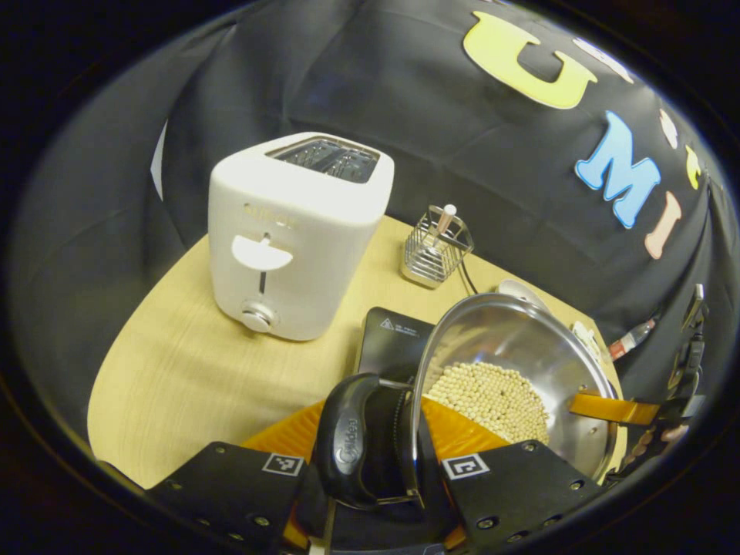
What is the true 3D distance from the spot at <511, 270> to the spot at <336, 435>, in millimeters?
722 millimetres
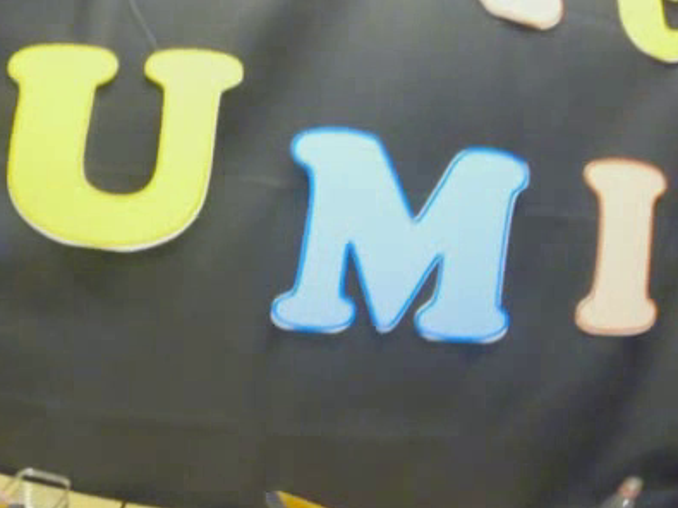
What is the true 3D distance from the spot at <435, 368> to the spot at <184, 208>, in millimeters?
478 millimetres
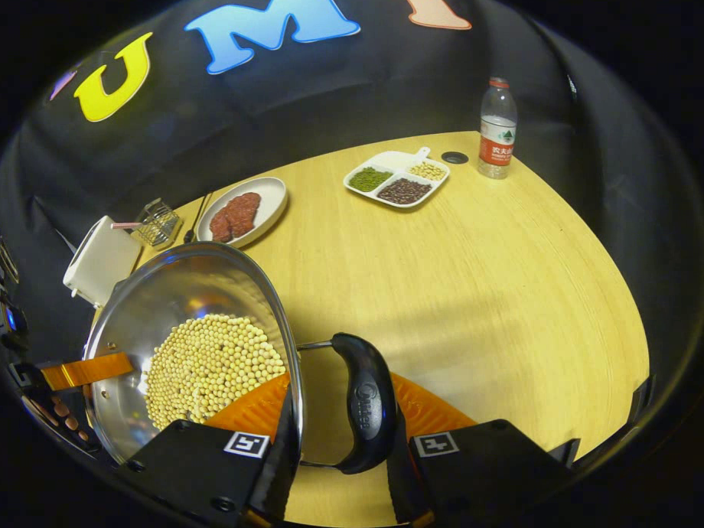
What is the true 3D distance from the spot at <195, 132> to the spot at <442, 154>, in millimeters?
593 millimetres
